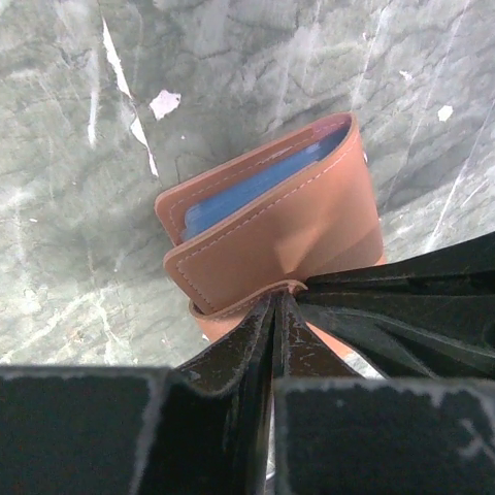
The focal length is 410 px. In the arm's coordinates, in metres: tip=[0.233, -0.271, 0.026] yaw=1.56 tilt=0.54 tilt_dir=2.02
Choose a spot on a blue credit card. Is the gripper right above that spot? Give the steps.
Blue credit card: pixel (203, 216)
Spot straight below the gripper: (296, 301)
Offset right in the picture ≈ -0.025 m
Offset up in the picture ≈ 0.037 m
Picture right, in the arm's axes = (cos(yaw), sin(yaw)) = (cos(1.56), sin(1.56)) = (0.011, 1.000)
Picture up, in the arm's axes = (-sin(yaw), cos(yaw)) = (-1.000, 0.011)
Move = offset right × picture right + offset up × picture up = -0.025 × (0.011, 1.000) + 0.037 × (-1.000, 0.011) = (-0.037, -0.025) m
Goal = tip + move = (0.233, -0.271) + (-0.037, -0.025) = (0.196, -0.296) m
Length of the move = √((-0.037)² + (-0.025)²) = 0.045 m
Lined up (within 0.02 m)? 0.045 ≥ 0.02, so no
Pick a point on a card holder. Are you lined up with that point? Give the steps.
Card holder: pixel (292, 231)
Spot straight below the gripper: (296, 301)
Offset right in the picture ≈ 0.001 m
Offset up in the picture ≈ 0.028 m
Picture right, in the arm's axes = (cos(yaw), sin(yaw)) = (cos(1.56), sin(1.56)) = (0.011, 1.000)
Picture up, in the arm's axes = (-sin(yaw), cos(yaw)) = (-1.000, 0.011)
Move = offset right × picture right + offset up × picture up = 0.001 × (0.011, 1.000) + 0.028 × (-1.000, 0.011) = (-0.028, 0.001) m
Goal = tip + move = (0.233, -0.271) + (-0.028, 0.001) = (0.205, -0.270) m
Length of the move = √((-0.028)² + 0.001²) = 0.028 m
Lined up (within 0.02 m)? 0.028 ≥ 0.02, so no
